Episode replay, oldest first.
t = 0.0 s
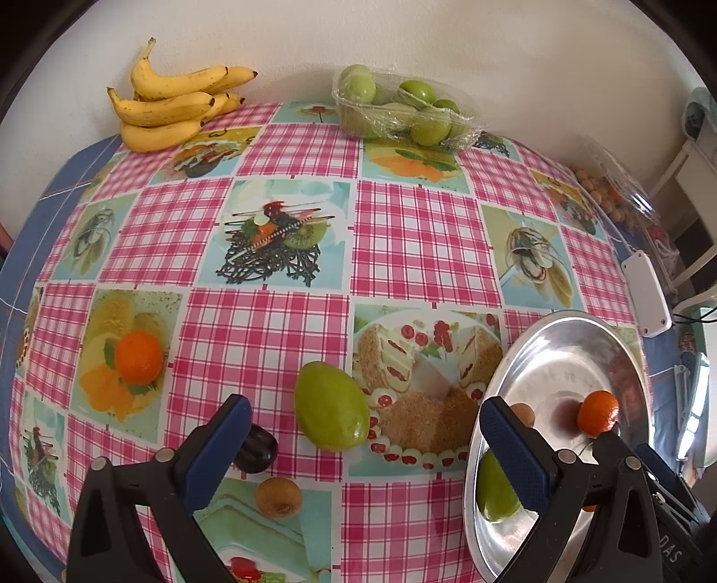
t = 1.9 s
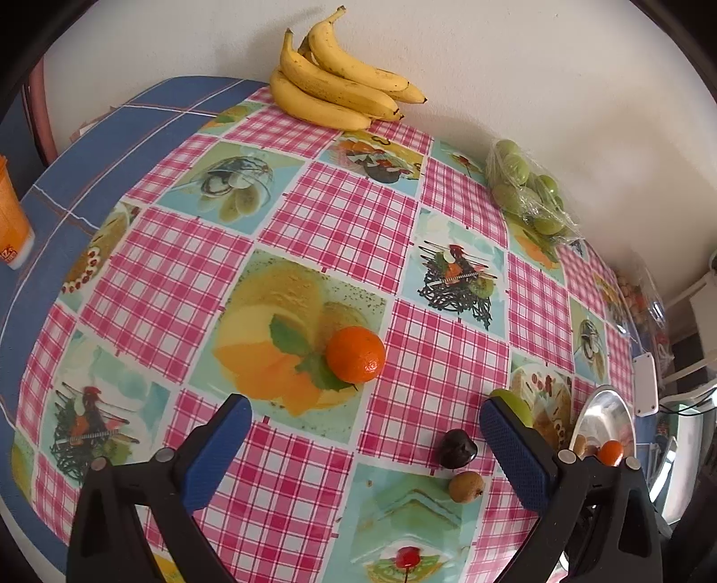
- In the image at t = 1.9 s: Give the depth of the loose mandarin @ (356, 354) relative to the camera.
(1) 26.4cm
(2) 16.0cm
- 2
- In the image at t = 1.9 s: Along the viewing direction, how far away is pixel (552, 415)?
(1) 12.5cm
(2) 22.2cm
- 2
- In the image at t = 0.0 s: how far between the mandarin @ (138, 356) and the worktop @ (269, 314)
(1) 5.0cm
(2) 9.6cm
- 2
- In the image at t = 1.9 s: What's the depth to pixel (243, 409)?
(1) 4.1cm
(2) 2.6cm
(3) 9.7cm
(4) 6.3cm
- 3
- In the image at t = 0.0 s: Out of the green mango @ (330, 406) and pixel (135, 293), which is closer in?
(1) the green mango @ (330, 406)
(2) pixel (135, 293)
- 1
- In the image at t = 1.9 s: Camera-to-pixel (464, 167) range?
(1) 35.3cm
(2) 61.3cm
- 1
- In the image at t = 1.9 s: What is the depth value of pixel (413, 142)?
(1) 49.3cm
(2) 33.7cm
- 2
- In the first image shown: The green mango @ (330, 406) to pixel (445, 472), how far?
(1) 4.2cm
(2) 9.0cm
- 2
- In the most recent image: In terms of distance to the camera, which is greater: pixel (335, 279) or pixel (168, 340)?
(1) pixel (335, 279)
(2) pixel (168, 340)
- 1
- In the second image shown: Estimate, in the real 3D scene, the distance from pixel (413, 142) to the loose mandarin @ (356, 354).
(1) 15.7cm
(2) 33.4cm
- 2
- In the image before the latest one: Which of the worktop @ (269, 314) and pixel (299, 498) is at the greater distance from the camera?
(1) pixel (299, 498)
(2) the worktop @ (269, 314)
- 2
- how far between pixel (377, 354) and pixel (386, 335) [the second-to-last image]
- 1.4cm
